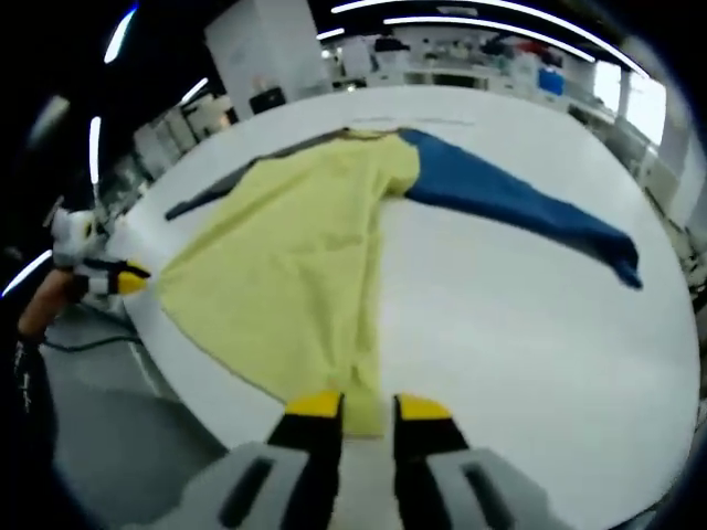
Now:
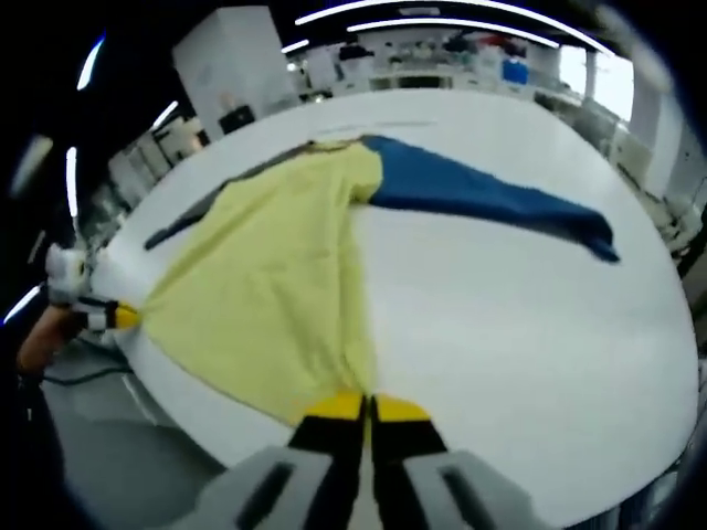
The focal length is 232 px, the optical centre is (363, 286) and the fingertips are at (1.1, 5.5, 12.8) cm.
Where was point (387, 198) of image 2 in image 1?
[424, 193]
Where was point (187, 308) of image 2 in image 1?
[206, 283]
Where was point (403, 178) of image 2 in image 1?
[441, 175]
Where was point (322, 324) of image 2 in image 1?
[344, 311]
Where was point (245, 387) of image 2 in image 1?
[258, 368]
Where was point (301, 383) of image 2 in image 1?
[316, 369]
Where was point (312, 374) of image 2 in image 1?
[329, 361]
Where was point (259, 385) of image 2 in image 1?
[271, 368]
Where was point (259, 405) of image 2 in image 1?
[269, 389]
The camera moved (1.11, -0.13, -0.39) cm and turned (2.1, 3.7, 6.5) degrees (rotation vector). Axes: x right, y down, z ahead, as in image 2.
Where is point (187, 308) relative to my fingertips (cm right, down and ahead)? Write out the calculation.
Match in image 1: (206, 283)
Lens distortion: too large to triangulate
Estimated depth ≈ 20.6 cm
Right of the camera ≈ -19.8 cm
Down from the camera ≈ 2.5 cm
Offset = (right, down, depth) − fingertips = (-19.8, 2.5, 20.6) − (1.1, 5.5, 12.8) = (-20.9, -3.0, 7.8) cm
Between the fingers? no
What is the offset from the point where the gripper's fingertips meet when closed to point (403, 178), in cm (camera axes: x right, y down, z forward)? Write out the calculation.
Match in image 1: (441, 175)
Lens distortion: too large to triangulate
Estimated depth ≈ 24.6 cm
Right of the camera ≈ 4.7 cm
Down from the camera ≈ -12.6 cm
Offset = (right, down, depth) − fingertips = (4.7, -12.6, 24.6) − (1.1, 5.5, 12.8) = (3.6, -18.1, 11.8) cm
Between the fingers? no
